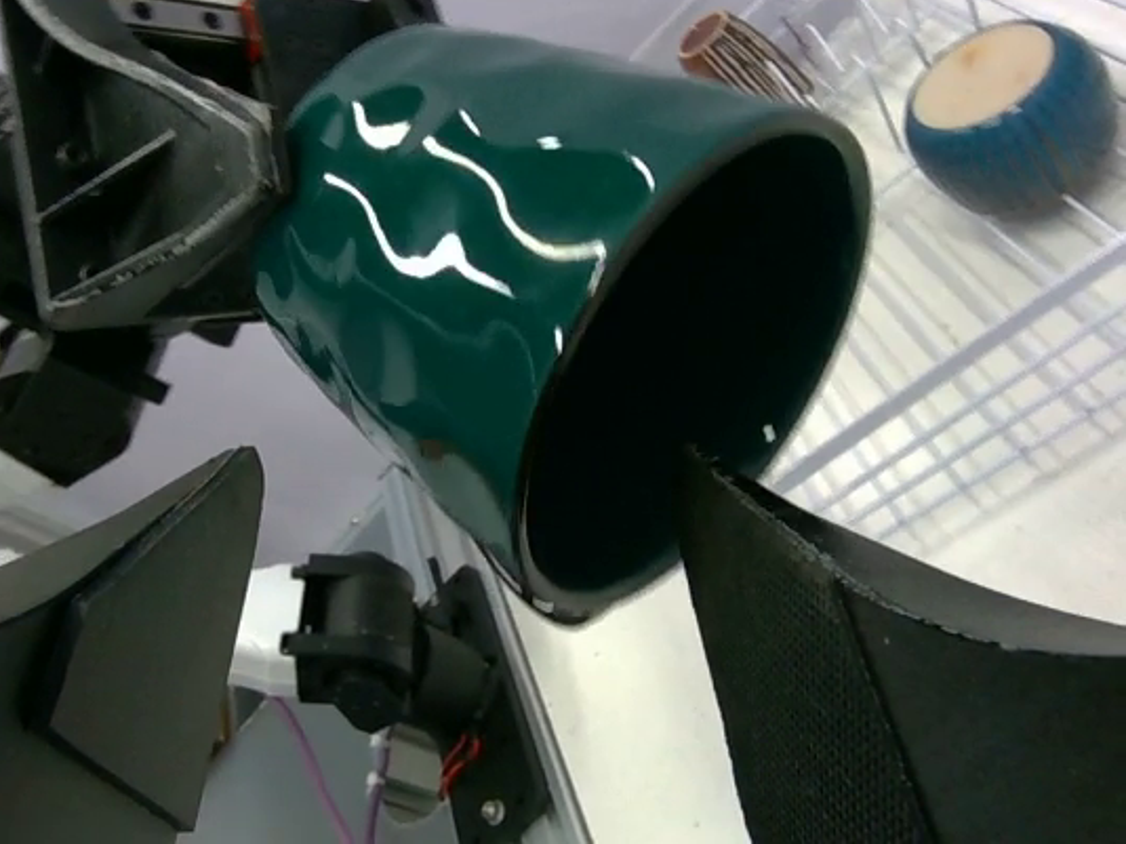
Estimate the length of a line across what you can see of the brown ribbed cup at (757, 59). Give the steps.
True size ≈ 8.6 cm
Edges: (685, 36), (805, 74)
Apparent size = √((805 − 685)² + (74 − 36)²) = 126 px
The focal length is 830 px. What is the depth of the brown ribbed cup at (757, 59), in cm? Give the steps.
Distance = focal length × true size / apparent size = 830 × 8.6 / 126 = 56.7 cm
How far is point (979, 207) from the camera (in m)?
0.416
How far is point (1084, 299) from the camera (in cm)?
38.7
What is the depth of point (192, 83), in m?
0.168
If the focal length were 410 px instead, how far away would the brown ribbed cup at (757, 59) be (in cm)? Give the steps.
Distance = focal length × true size / apparent size = 410 × 8.6 / 126 = 28.0 cm
